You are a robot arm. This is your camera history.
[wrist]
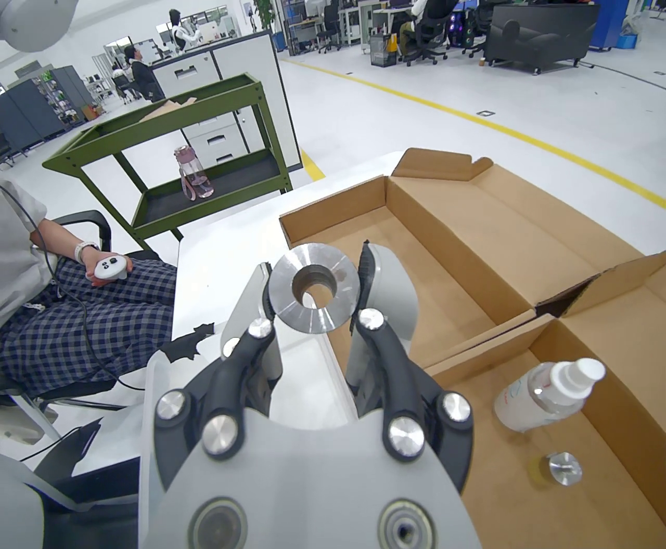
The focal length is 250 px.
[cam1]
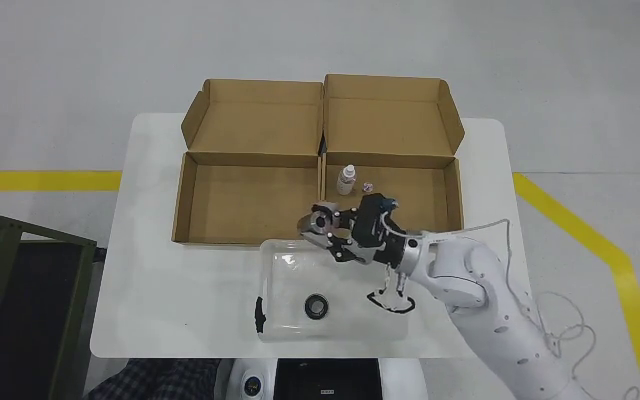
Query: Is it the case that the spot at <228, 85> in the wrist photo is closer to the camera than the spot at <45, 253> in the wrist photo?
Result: no
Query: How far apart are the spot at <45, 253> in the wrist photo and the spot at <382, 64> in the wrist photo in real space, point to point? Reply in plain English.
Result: Close to 4.49 m.
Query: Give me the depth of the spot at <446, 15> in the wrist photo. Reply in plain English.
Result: Its depth is about 2.90 m.
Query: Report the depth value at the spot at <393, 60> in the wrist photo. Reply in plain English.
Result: Close to 3.43 m.
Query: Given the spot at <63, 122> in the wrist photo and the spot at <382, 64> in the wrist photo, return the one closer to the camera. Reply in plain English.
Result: The spot at <382, 64> in the wrist photo is in front.
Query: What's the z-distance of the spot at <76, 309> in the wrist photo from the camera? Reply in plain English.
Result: Around 0.53 m.
